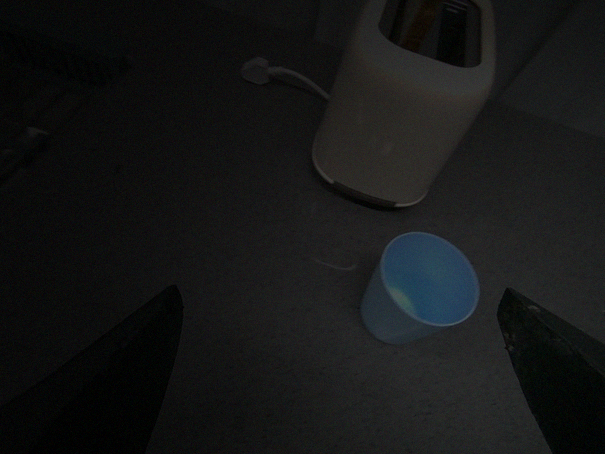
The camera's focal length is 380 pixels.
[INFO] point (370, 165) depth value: 37 cm
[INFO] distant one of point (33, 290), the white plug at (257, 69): the white plug at (257, 69)
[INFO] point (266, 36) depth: 57 cm
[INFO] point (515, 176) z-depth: 49 cm
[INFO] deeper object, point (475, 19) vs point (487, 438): point (475, 19)
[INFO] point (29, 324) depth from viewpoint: 29 cm
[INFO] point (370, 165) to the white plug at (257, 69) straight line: 23 cm
